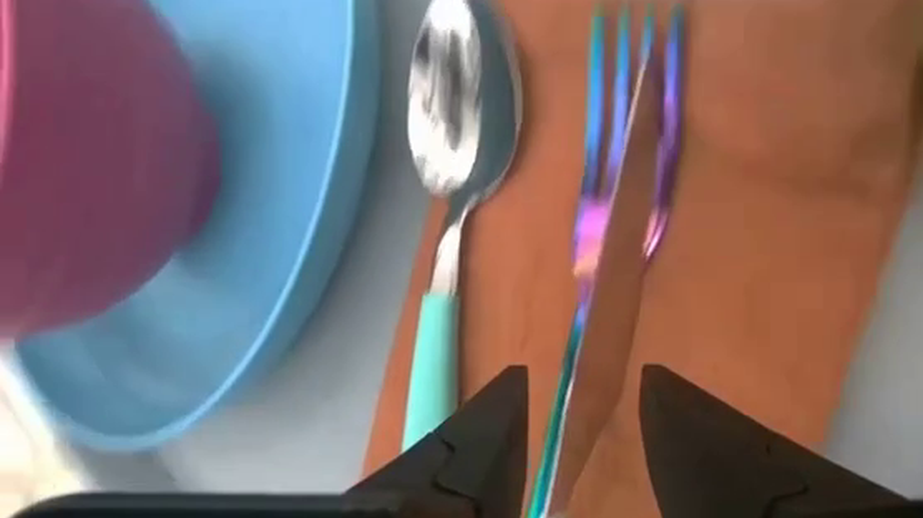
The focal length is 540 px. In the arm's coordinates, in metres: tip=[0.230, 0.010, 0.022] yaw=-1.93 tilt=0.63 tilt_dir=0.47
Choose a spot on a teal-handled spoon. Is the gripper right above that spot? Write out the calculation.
Teal-handled spoon: pixel (452, 140)
Going straight down, the gripper lands at: (631, 372)
Error right in the picture ≈ -0.050 m
Error up in the picture ≈ 0.064 m
Picture right, in the arm's axes = (cos(yaw), sin(yaw)) = (cos(-1.93), sin(-1.93)) = (-0.352, -0.936)
Picture up, in the arm's axes = (-sin(yaw), cos(yaw)) = (0.936, -0.352)
Move = error right × picture right + error up × picture up = -0.050 × (-0.352, -0.936) + 0.064 × (0.936, -0.352) = (0.078, 0.024) m
Goal = tip + move = (0.230, 0.010) + (0.078, 0.024) = (0.308, 0.034) m
Distance to move = √(0.078² + 0.024²) = 0.082 m
Lined up (within 0.02 m)? 0.082 ≥ 0.02, so no
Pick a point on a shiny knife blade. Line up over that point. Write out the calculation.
Shiny knife blade: pixel (601, 306)
Going straight down, the gripper lands at: (631, 372)
Error right in the picture ≈ -0.006 m
Error up in the picture ≈ 0.017 m
Picture right, in the arm's axes = (cos(yaw), sin(yaw)) = (cos(-1.93), sin(-1.93)) = (-0.352, -0.936)
Picture up, in the arm's axes = (-sin(yaw), cos(yaw)) = (0.936, -0.352)
Move = error right × picture right + error up × picture up = -0.006 × (-0.352, -0.936) + 0.017 × (0.936, -0.352) = (0.018, 0.000) m
Goal = tip + move = (0.230, 0.010) + (0.018, 0.000) = (0.248, 0.010) m
Distance to move = √(0.018² + 0.000²) = 0.018 m
Already lined up (within 0.02 m)? 0.018 < 0.02, so yes
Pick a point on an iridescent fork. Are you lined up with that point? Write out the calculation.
Iridescent fork: pixel (623, 67)
Going straight down, the gripper lands at: (631, 372)
Error right in the picture ≈ -0.001 m
Error up in the picture ≈ 0.077 m
Picture right, in the arm's axes = (cos(yaw), sin(yaw)) = (cos(-1.93), sin(-1.93)) = (-0.352, -0.936)
Picture up, in the arm's axes = (-sin(yaw), cos(yaw)) = (0.936, -0.352)
Move = error right × picture right + error up × picture up = -0.001 × (-0.352, -0.936) + 0.077 × (0.936, -0.352) = (0.072, -0.026) m
Goal = tip + move = (0.230, 0.010) + (0.072, -0.026) = (0.302, -0.016) m
Distance to move = √(0.072² + (-0.026)²) = 0.077 m
Lined up (within 0.02 m)? 0.077 ≥ 0.02, so no
